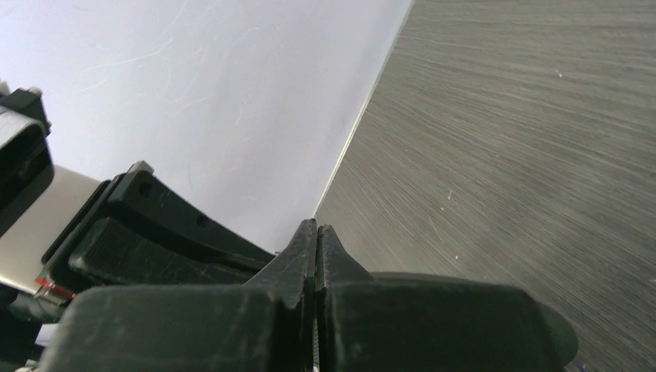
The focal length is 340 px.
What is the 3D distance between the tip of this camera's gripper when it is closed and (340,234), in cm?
38.9

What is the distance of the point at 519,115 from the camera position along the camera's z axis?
311 mm

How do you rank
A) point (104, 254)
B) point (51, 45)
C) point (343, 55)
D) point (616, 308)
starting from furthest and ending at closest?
1. point (343, 55)
2. point (51, 45)
3. point (616, 308)
4. point (104, 254)

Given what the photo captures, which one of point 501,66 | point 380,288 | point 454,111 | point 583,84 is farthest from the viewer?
point 454,111

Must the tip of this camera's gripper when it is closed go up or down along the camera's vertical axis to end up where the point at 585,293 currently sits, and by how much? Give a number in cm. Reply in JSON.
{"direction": "down", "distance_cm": 5.6}

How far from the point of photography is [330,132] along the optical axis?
2.133 ft

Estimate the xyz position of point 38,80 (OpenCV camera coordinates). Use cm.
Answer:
(-40.0, -15.3, 46.4)

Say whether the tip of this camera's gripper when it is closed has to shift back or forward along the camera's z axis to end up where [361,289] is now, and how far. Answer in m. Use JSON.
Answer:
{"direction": "back", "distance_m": 0.115}

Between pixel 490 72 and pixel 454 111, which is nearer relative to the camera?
pixel 490 72

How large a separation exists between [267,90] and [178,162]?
0.655ft

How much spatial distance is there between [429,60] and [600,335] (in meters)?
0.347

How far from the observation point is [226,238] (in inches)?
6.95

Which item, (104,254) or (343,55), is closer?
(104,254)

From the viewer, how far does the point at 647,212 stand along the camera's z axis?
0.713ft

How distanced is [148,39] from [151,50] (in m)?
0.015

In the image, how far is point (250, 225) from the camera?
694 mm

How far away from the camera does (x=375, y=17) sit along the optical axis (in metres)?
0.573

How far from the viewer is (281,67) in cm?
56.3

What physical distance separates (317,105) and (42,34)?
1.335 ft

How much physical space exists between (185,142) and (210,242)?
0.452 m

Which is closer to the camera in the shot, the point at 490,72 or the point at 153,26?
the point at 490,72

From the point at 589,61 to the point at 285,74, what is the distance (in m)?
0.423

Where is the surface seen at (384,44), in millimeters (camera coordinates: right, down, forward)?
(108, -262, 601)

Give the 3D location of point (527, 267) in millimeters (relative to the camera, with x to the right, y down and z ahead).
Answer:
(168, 64, 274)

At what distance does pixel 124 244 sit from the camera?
0.147 meters

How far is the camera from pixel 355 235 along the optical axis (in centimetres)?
49.8

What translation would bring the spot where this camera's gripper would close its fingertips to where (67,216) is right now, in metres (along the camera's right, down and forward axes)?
(-0.116, -0.006, 0.004)
